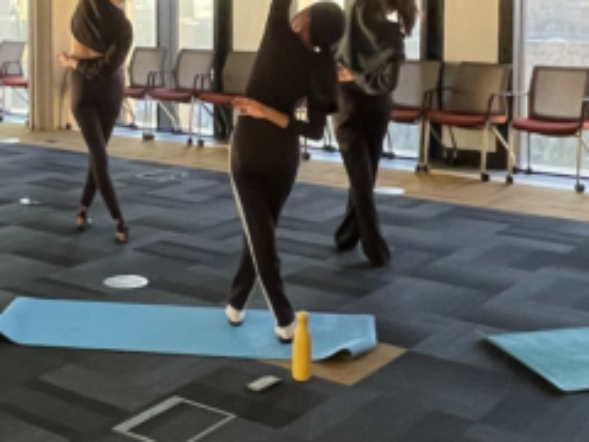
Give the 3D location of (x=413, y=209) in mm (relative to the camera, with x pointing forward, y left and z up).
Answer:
(8351, -809, 77)

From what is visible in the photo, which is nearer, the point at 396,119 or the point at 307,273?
the point at 307,273

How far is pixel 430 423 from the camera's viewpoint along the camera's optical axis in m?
4.22

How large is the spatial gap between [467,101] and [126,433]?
21.7 ft

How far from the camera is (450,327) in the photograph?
17.7 ft

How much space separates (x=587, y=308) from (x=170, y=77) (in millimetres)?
6983

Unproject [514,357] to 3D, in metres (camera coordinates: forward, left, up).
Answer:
(4.94, -0.88, -0.55)

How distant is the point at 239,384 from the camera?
4.54 meters

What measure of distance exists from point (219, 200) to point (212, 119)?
11.9 feet

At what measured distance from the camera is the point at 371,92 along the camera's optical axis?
6445 millimetres

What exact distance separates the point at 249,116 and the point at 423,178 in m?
5.24

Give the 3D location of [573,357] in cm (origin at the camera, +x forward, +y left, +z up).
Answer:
(498, -112, -56)

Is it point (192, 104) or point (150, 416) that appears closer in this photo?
point (150, 416)

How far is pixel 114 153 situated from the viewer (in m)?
11.0

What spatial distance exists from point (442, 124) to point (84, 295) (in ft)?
16.0

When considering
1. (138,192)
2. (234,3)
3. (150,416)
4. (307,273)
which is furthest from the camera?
(234,3)

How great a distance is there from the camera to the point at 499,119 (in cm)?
976

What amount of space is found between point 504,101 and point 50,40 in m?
5.12

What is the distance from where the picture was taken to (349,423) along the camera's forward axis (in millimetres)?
4181

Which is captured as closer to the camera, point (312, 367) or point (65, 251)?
point (312, 367)

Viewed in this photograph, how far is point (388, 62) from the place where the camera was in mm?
6298

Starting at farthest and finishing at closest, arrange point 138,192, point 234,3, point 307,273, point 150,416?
point 234,3 → point 138,192 → point 307,273 → point 150,416

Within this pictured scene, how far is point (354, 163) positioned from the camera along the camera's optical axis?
21.2ft
